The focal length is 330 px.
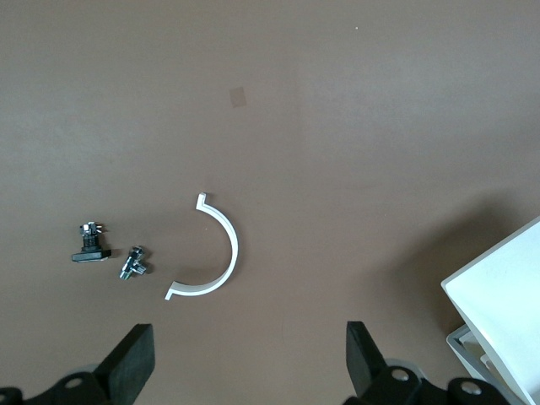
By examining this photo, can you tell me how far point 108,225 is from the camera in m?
0.564

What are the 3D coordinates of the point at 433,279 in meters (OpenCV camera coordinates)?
(0.289, 0.132, 0.585)

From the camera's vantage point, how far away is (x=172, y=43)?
0.517 meters

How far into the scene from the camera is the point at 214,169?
550mm

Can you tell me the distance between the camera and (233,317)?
0.594 meters

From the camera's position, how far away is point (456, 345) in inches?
22.43

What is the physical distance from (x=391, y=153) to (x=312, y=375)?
1.423 ft

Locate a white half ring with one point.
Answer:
(234, 246)

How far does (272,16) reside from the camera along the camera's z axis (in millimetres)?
512

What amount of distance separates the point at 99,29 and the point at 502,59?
0.648 meters

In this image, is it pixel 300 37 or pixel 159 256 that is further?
pixel 159 256

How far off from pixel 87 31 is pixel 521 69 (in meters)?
0.701

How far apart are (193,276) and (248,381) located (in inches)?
9.10

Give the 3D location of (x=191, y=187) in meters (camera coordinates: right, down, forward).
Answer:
(-0.138, -0.031, 0.555)

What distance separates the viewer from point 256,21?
1.682ft

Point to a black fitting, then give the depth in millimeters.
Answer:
[89,246], 556 millimeters

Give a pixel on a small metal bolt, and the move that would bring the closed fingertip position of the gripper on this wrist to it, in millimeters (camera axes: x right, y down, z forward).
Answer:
(133, 264), offset (-230, 39, 399)

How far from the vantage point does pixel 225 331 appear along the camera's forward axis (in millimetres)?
598

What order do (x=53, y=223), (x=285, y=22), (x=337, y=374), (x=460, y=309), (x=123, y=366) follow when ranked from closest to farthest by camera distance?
(x=123, y=366), (x=460, y=309), (x=285, y=22), (x=53, y=223), (x=337, y=374)

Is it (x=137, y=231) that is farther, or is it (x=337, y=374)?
(x=337, y=374)
